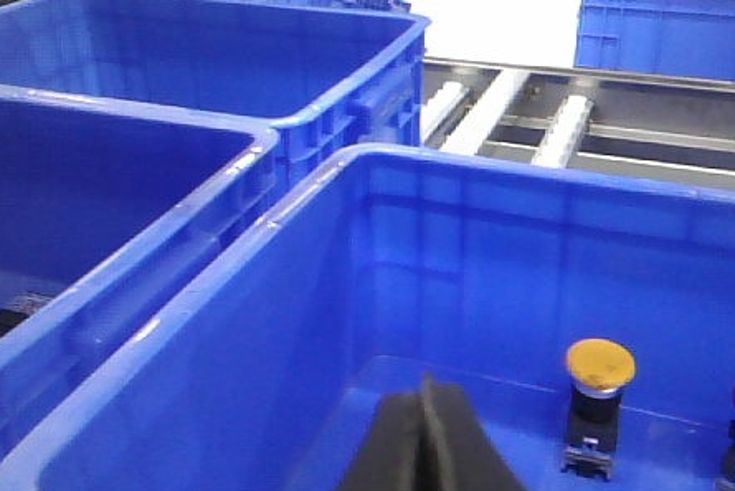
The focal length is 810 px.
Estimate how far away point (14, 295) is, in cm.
60.0
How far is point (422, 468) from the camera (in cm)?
9.3
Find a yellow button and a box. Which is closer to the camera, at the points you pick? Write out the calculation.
Yellow button: pixel (600, 367), depth ≈ 43.4 cm
Box: pixel (132, 414), depth ≈ 29.7 cm
Depths: 29.7 < 43.4
Closer: box
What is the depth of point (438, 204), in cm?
47.4
